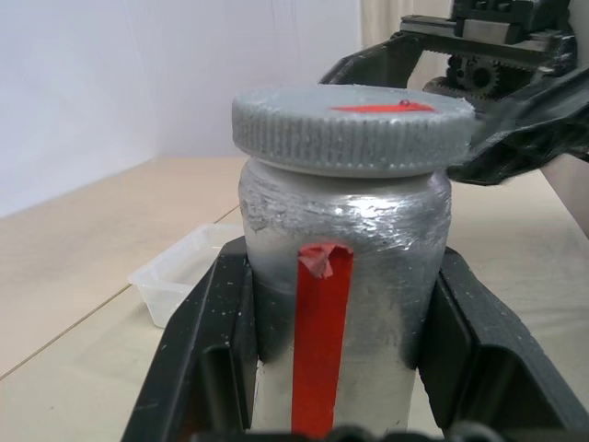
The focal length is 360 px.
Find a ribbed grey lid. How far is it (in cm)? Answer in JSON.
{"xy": [322, 129], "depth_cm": 5.6}
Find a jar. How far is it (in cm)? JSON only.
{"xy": [344, 169], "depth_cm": 5.8}
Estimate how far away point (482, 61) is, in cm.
14.8
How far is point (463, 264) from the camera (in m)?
0.077
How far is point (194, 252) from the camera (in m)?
0.333
